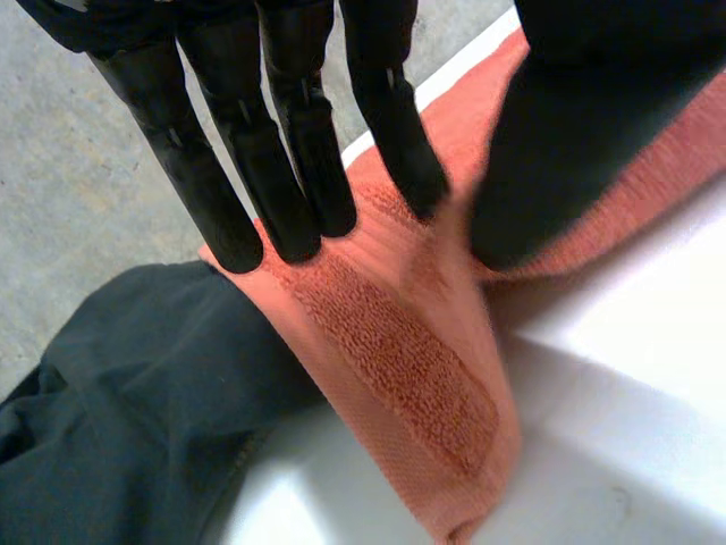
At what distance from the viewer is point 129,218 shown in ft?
1.804

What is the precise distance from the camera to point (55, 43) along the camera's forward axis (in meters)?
0.493

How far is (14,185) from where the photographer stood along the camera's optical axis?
494 mm

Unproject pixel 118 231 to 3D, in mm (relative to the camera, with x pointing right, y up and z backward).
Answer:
(-303, 56, -546)

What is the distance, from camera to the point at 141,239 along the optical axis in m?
0.559

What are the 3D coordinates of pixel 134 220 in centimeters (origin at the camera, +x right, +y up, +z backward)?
(-28.6, 6.9, -55.2)

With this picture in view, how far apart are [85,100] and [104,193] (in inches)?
4.21

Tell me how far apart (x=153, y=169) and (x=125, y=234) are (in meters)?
0.088

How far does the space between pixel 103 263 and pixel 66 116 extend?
17.4 cm

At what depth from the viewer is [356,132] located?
66.7cm

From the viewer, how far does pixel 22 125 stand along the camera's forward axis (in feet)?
1.606

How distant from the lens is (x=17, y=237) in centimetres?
50.3

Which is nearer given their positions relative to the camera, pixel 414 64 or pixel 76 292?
pixel 76 292

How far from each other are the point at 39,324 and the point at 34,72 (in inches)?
11.23

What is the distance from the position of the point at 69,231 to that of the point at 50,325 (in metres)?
0.116

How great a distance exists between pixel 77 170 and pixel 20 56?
0.127 metres

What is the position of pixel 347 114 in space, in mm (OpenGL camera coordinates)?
(-24, 240, -657)

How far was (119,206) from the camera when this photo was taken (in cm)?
54.3

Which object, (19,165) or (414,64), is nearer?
(19,165)

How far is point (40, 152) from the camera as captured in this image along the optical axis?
50.0 centimetres
